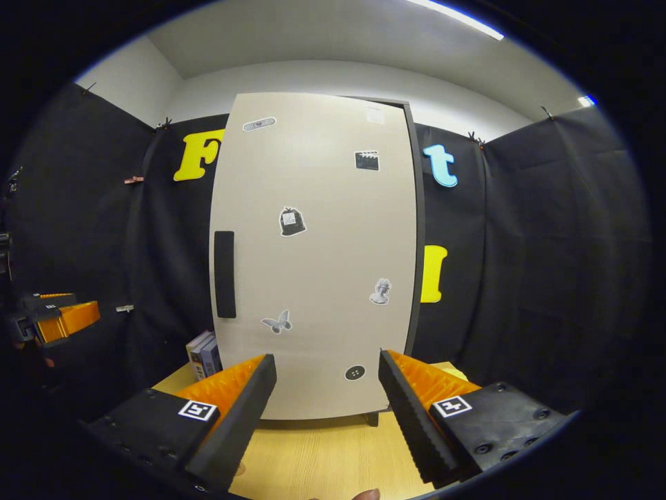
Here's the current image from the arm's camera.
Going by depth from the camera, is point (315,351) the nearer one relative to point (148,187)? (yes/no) Yes
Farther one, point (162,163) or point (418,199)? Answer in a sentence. Of point (162,163) and point (418,199), the camera is farther from point (162,163).
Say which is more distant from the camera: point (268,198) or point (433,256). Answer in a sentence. Of point (268,198) and point (433,256), the one farther from the camera is point (433,256).
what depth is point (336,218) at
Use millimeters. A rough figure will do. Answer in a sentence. The camera is separated from point (336,218) by 152 mm.
